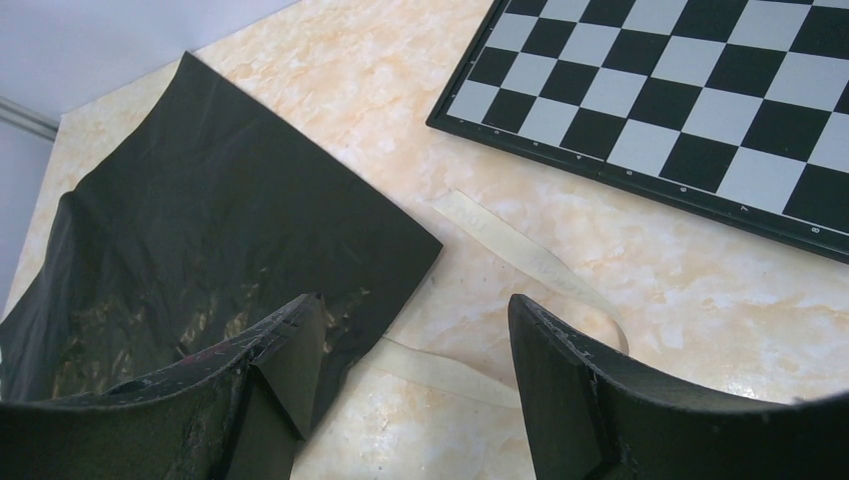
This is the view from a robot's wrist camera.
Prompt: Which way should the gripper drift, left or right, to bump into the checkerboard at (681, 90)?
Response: Right

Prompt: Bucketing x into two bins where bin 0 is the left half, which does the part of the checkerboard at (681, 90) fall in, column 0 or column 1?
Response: Column 1

